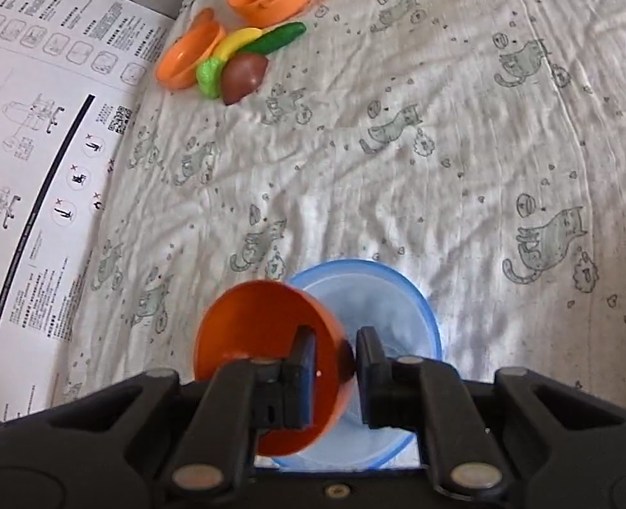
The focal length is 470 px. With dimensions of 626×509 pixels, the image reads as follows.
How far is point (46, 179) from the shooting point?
19.69 inches

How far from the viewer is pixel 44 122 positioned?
0.518 meters

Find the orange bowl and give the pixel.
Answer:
(264, 346)

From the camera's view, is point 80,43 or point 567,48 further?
point 80,43

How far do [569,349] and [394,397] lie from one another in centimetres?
14.1

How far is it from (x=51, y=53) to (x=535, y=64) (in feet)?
1.997

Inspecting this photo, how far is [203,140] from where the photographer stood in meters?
0.415

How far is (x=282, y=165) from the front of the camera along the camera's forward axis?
1.106 ft

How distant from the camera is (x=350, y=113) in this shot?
32.9 centimetres

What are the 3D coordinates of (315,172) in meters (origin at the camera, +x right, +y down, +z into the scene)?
(0.001, -0.056, 0.322)

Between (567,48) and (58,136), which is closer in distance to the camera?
(567,48)

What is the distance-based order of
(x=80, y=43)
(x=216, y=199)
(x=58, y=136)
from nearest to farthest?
(x=216, y=199) → (x=58, y=136) → (x=80, y=43)

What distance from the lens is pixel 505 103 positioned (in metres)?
0.266

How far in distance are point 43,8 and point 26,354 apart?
50.2 centimetres

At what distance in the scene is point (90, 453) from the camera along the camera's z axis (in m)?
0.060

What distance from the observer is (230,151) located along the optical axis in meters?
0.386

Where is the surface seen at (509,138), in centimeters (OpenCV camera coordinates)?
(11.5, -6.7, 25.5)

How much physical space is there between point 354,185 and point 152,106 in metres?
0.312
